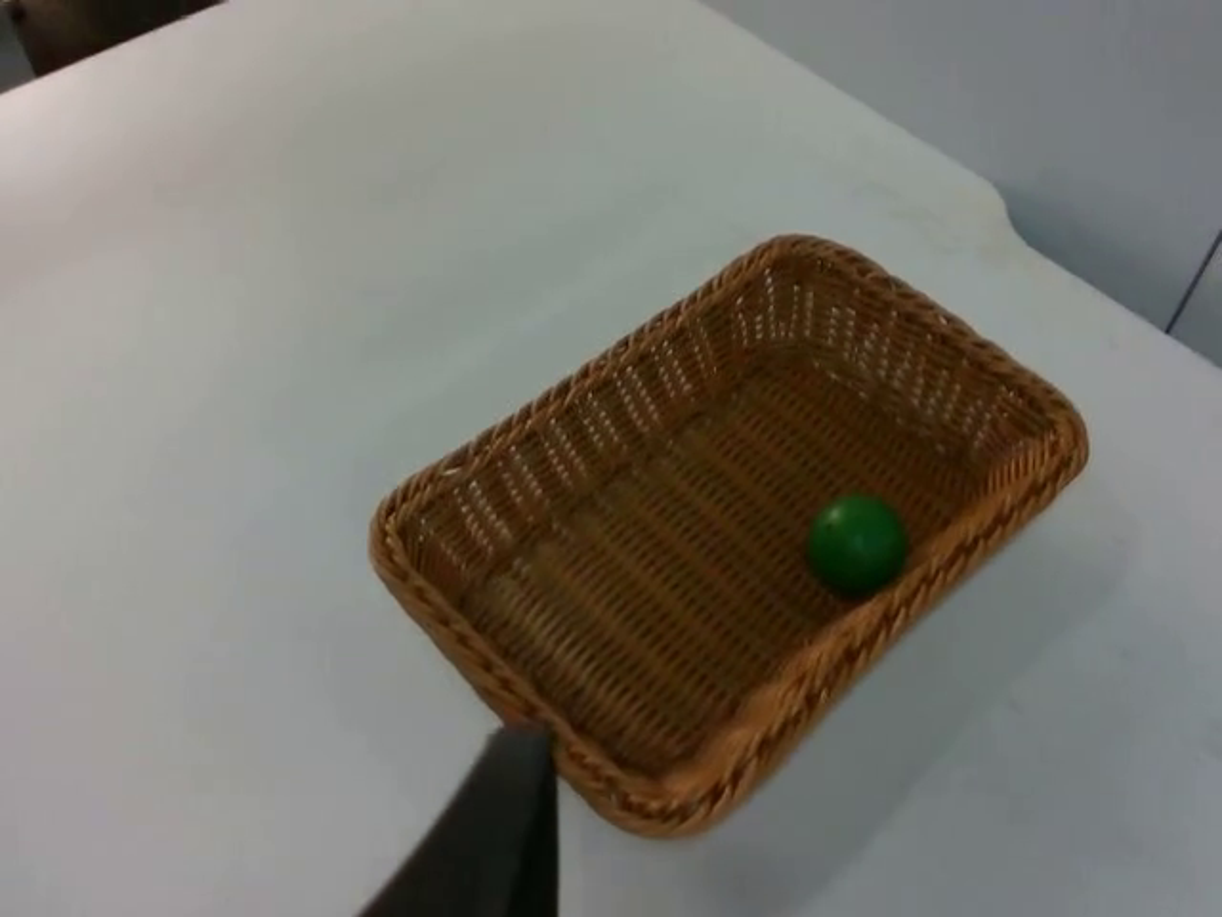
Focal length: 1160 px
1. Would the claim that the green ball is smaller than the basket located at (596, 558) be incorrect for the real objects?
No
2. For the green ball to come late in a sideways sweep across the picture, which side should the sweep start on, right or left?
Left
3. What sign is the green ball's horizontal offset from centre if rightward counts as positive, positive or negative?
Positive
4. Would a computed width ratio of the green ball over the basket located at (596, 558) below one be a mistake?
No
